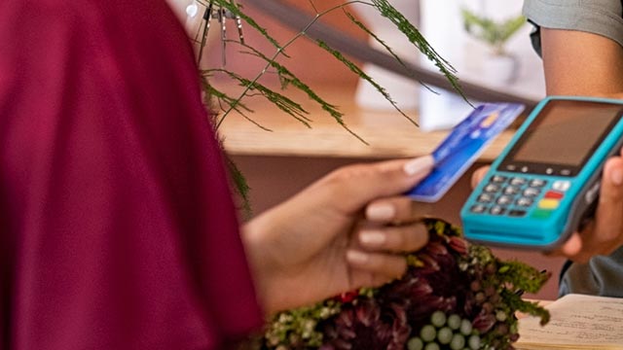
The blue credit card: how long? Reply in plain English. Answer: About 0.08 meters, I think.
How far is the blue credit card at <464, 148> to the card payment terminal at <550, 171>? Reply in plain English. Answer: Around 0.06 meters, point to point.
